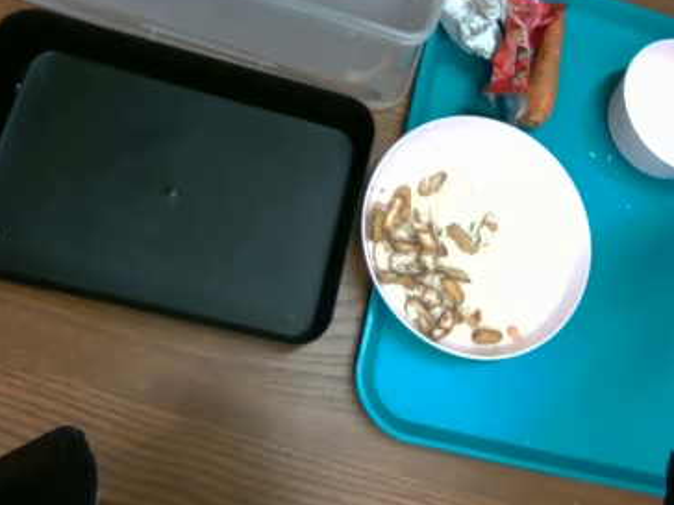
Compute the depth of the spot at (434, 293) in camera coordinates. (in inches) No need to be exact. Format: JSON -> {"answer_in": 17}
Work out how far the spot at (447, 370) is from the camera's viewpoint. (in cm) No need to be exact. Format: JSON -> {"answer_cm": 45}
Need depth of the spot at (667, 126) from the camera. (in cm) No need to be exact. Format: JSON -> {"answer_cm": 50}
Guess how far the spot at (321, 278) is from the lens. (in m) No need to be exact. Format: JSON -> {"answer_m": 0.45}
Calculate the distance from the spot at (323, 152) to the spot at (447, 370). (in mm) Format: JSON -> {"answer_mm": 193}
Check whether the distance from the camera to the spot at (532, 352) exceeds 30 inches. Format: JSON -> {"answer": false}
